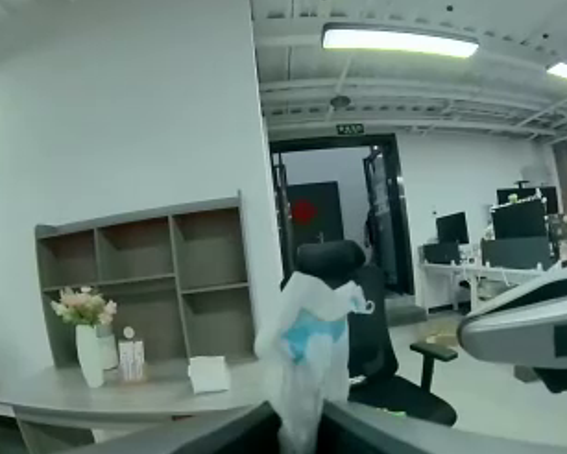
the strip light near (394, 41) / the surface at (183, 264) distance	189.2 centimetres.
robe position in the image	No robe in view.
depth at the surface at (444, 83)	263.2 centimetres.
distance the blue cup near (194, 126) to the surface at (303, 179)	Not in frame.
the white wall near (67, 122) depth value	112.0 centimetres.
